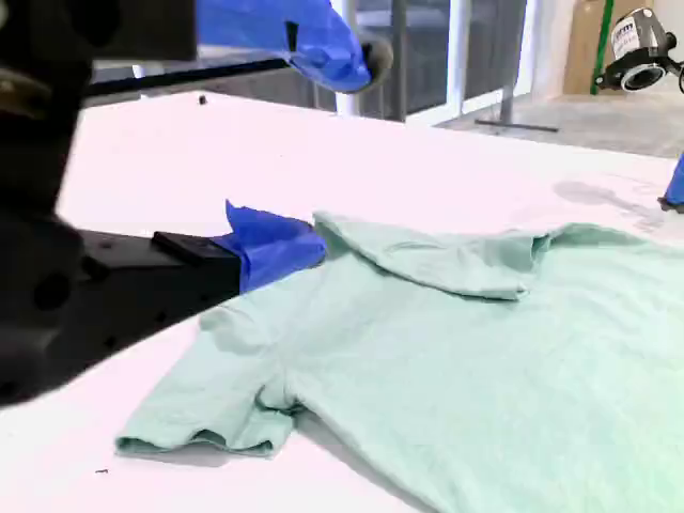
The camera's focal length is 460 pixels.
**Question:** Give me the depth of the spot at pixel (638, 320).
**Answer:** 240 millimeters

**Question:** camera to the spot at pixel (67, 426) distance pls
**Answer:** 203 millimeters

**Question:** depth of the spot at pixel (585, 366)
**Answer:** 213 millimeters

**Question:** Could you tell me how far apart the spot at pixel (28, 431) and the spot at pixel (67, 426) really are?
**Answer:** 17 millimeters

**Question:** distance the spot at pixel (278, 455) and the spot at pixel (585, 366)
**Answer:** 141 millimeters

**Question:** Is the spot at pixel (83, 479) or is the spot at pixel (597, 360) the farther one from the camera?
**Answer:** the spot at pixel (597, 360)

